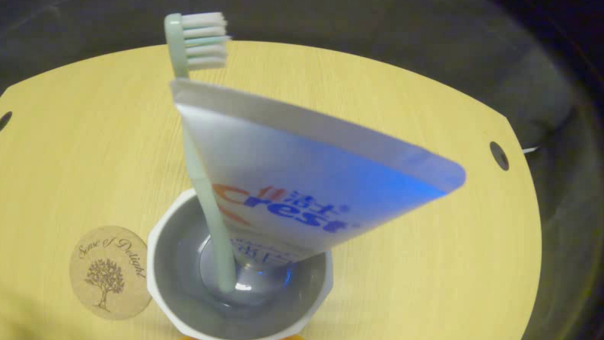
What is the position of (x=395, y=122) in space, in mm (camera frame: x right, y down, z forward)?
(113, -66, 272)

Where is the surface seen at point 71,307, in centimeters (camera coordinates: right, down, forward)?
(-19.5, 12.9, 10.7)

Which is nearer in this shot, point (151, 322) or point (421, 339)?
point (151, 322)

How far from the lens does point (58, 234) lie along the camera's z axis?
0.14m

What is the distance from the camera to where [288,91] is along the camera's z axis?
0.26 metres

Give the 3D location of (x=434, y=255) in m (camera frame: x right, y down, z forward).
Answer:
(0.137, 0.083, 0.204)

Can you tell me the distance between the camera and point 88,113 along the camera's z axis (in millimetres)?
204

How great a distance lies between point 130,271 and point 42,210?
5.48 inches

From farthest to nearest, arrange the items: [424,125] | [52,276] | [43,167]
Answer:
[424,125] > [43,167] > [52,276]

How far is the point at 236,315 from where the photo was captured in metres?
0.12

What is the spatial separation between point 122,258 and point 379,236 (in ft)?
0.71

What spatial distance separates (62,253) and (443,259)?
372 millimetres

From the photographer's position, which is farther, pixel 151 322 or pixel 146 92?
pixel 146 92

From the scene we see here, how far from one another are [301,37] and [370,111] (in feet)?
0.66

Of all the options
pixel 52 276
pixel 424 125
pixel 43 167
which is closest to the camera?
pixel 52 276

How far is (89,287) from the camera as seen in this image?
121 mm

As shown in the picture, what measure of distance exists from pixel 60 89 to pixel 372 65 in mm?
470

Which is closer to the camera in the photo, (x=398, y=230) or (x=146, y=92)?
(x=398, y=230)

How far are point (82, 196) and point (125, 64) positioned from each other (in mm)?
232

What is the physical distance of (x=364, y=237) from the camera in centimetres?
19.8

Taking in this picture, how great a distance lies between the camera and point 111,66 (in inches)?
9.87

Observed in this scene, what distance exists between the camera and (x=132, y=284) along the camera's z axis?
0.14 metres

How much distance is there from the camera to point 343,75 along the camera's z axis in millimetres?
297
